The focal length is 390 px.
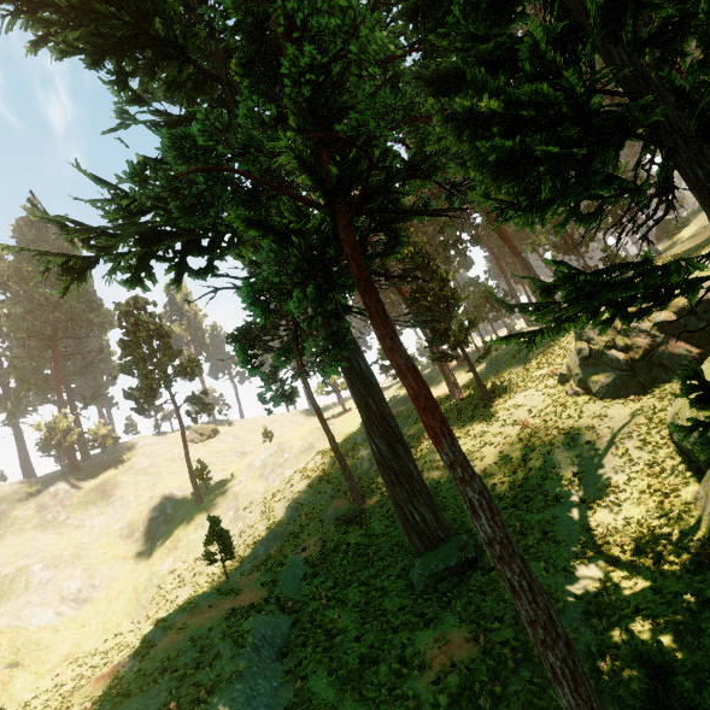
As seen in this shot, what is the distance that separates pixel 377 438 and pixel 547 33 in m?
14.4

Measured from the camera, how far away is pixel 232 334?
28.7 m

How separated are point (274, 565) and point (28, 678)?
2188cm

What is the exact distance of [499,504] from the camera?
60.5ft

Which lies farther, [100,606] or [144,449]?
[144,449]

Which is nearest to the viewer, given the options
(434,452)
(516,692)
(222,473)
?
(516,692)

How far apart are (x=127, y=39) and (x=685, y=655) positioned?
104 feet

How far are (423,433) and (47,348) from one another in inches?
2832

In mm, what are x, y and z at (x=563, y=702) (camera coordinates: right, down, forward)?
(4341, 7238, 8205)

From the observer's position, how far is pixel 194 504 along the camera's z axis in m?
41.3

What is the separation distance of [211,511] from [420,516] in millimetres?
28640

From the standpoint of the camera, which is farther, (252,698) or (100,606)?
(100,606)

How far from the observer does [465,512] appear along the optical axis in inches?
768

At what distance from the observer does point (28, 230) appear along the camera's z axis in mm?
75011

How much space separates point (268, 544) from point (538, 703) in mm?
21918

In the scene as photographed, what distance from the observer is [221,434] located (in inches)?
2709

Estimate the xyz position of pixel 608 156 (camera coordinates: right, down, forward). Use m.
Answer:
(4.76, -3.75, 7.27)

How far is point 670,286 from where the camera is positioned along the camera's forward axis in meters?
7.74

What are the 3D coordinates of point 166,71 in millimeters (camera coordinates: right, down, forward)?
(-14356, -21591, 28912)

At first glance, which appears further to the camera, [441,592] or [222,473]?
[222,473]

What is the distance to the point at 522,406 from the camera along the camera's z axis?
25.0 metres

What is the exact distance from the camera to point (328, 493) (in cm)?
2982

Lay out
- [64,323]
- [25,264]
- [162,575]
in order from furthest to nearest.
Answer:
[64,323], [25,264], [162,575]
